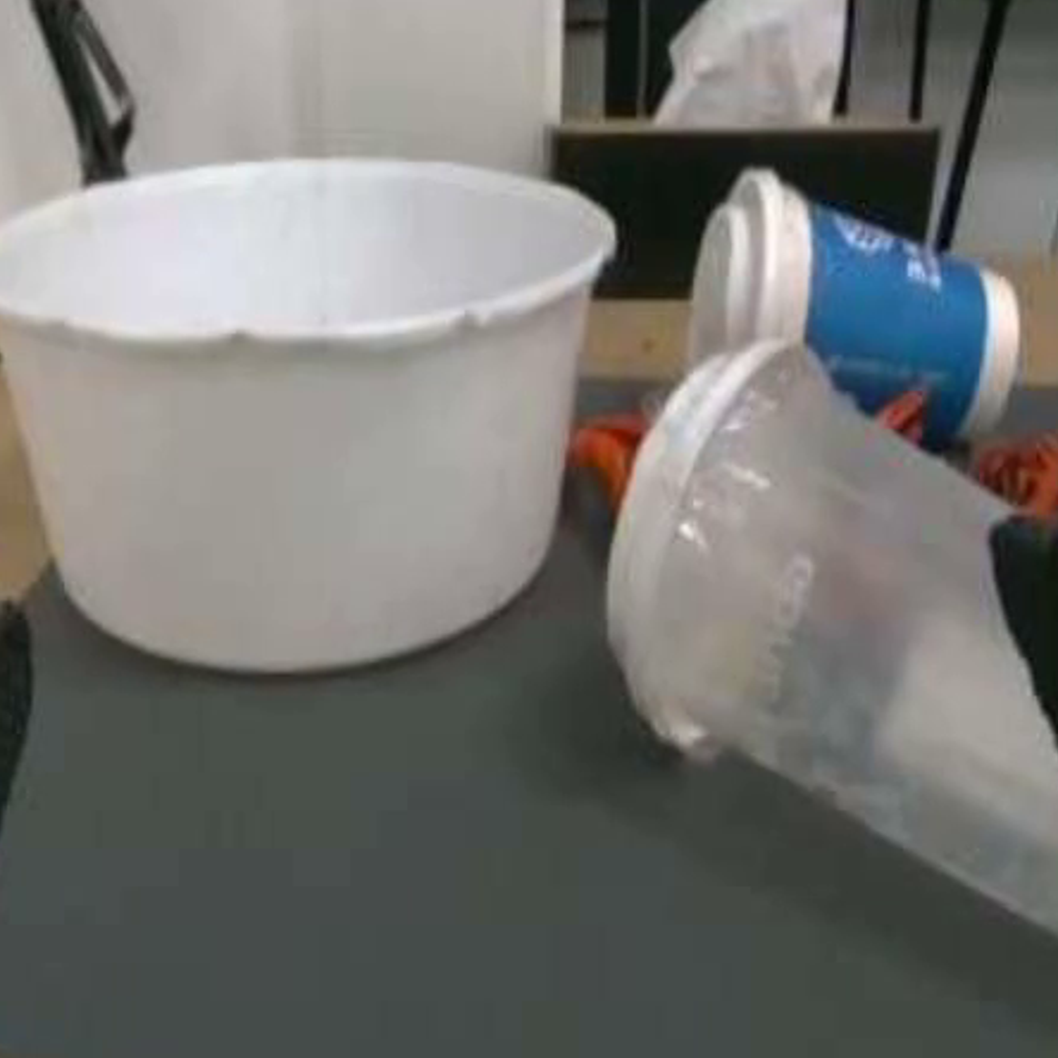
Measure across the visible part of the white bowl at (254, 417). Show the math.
True size ≈ 17.7 cm
Endpoints: (17, 425), (572, 407)
Size in pixels = sqrt((572 - 17)^2 + (425 - 407)^2) = 555 px
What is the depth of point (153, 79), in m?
0.82
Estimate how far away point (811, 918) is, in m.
0.27
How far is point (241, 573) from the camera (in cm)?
34.9
